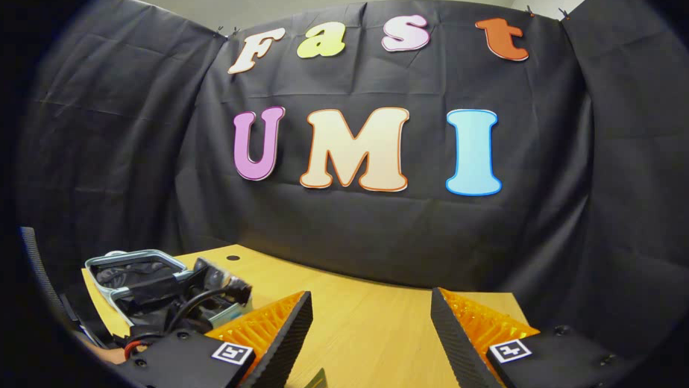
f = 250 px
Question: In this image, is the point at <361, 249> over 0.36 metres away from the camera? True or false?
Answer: true

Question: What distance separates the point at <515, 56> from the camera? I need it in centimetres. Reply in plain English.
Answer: Along the camera's viewing axis, the point at <515, 56> is 55.9 centimetres out.

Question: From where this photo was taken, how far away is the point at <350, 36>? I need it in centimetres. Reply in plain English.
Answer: From the viewpoint of this photo, the point at <350, 36> is 77.7 centimetres away.

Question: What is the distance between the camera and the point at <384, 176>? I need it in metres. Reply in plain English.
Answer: The range from the camera to the point at <384, 176> is 0.728 metres.

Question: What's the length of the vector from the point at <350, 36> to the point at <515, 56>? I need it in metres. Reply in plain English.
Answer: The point at <350, 36> and the point at <515, 56> are 0.661 metres apart.

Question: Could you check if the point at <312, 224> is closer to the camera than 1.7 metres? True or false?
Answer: true

